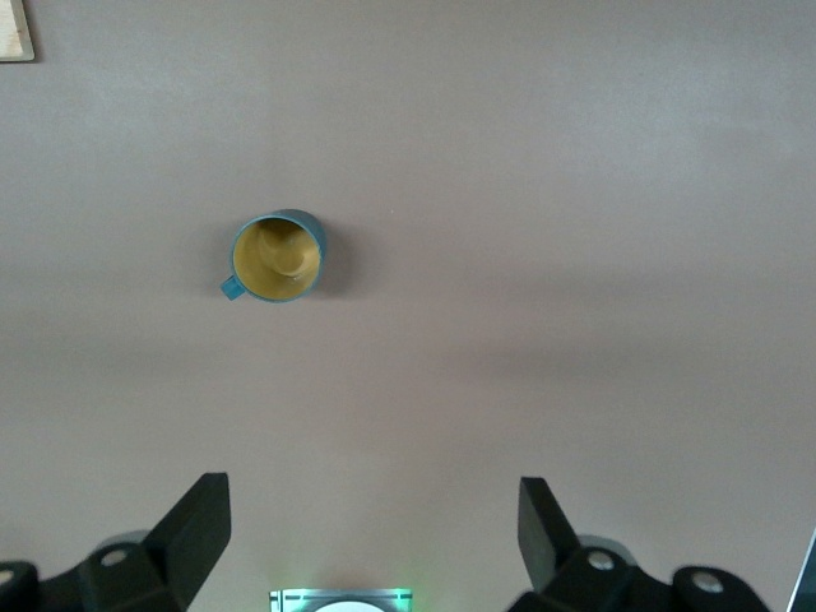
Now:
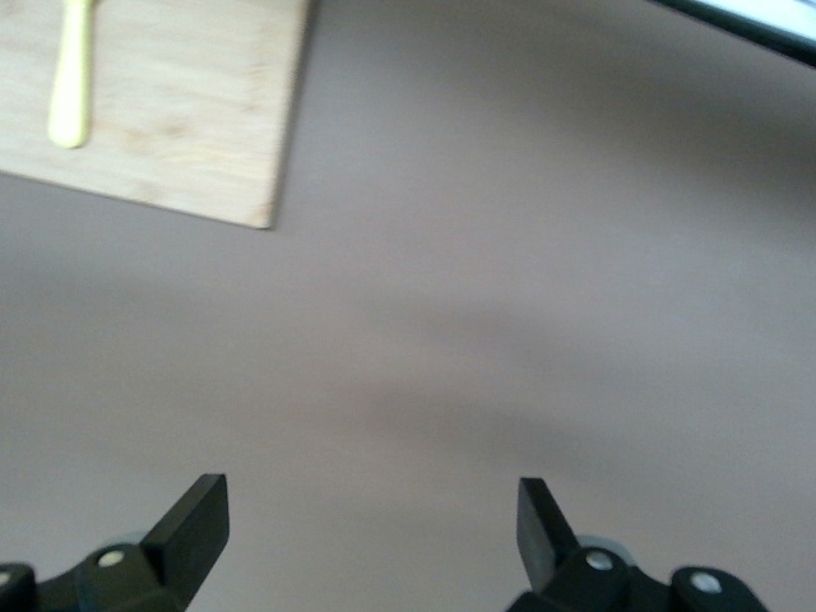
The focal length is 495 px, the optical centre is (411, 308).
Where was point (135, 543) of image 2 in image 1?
on the gripper
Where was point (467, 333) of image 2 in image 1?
[239, 113]
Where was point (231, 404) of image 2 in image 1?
[67, 230]
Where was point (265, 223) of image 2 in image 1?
[27, 55]
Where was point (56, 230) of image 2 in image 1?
out of view
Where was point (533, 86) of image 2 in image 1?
out of view
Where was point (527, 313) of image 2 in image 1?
[284, 80]
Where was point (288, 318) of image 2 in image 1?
[84, 140]
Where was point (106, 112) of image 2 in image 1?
out of view
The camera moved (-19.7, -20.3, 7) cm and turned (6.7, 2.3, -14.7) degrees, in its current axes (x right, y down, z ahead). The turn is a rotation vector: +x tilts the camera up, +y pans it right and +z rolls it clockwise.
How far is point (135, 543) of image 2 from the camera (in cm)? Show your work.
Same point in image 1: it moves with the camera, so can't triangulate
Depth ≈ 11.1 cm
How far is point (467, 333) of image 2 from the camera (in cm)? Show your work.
Same point in image 1: (239, 113)
Lens distortion: small
With the camera's turn undone = (239, 113) rotated by (-6.7, -2.3, 14.7) degrees = (271, 137)
Disparity in x = 271 − 467 = -196 px
Pixels from centre = 271 − 411 = -140 px
Depth = (focal length × move right − pixels from centre × move ahead) / disparity = (495 × (-19.7) − (-140) × 7) / (-196) = (-9751.5 − (-980)) / (-196) = -8771.5 / (-196) = 44.8 cm
